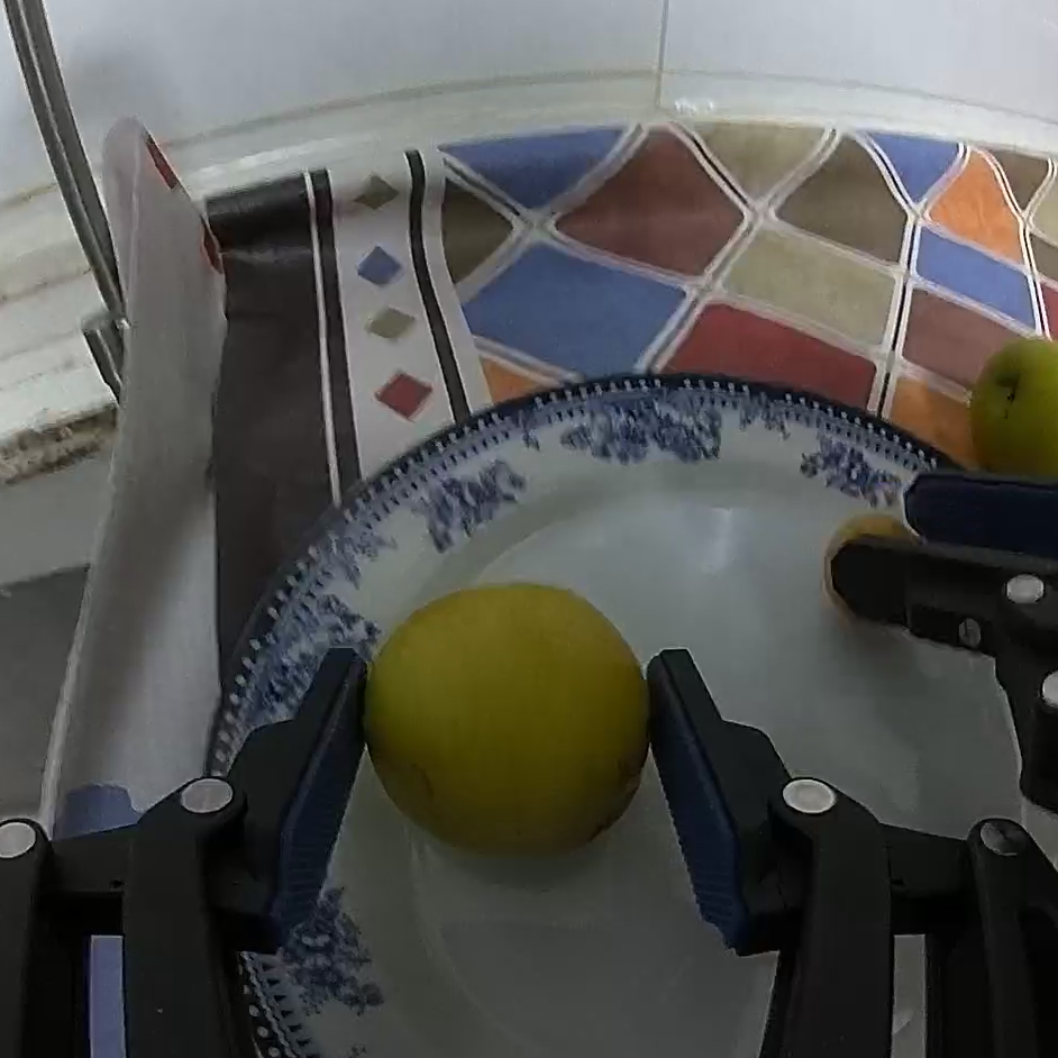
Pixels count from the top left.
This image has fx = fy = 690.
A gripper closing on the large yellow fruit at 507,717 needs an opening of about 4.5 centimeters.
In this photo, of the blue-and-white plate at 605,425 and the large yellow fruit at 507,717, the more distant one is the blue-and-white plate.
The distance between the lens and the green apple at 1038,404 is 15.8 centimeters.
